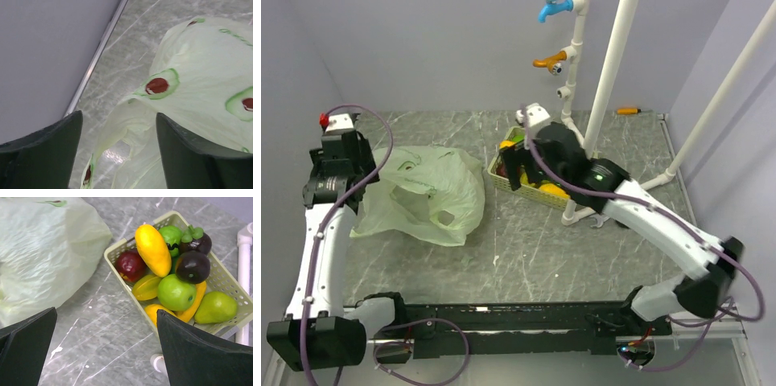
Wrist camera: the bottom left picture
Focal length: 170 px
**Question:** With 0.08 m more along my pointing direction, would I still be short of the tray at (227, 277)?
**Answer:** Yep.

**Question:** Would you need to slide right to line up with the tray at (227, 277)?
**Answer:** Yep.

